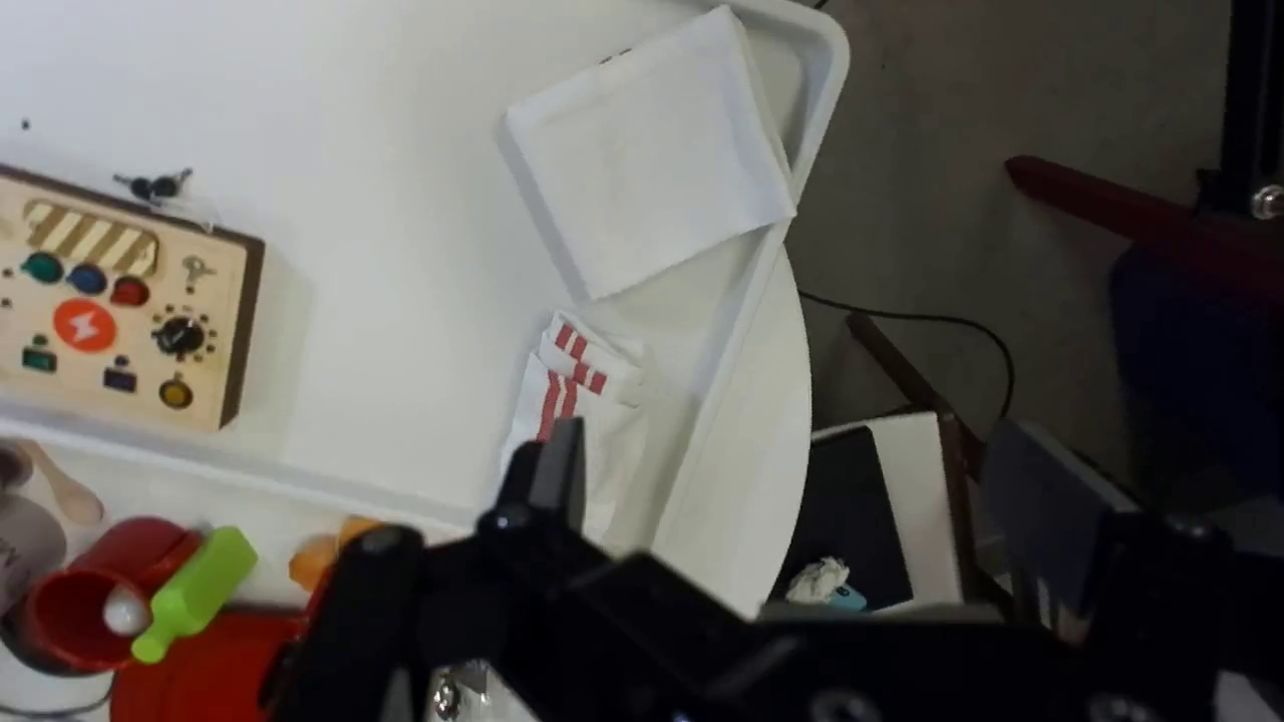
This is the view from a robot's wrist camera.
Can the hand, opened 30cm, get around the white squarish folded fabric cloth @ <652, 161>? Yes
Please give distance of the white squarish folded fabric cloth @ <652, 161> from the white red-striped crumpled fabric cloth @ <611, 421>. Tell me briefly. Roughly 19.3cm in a straight line.
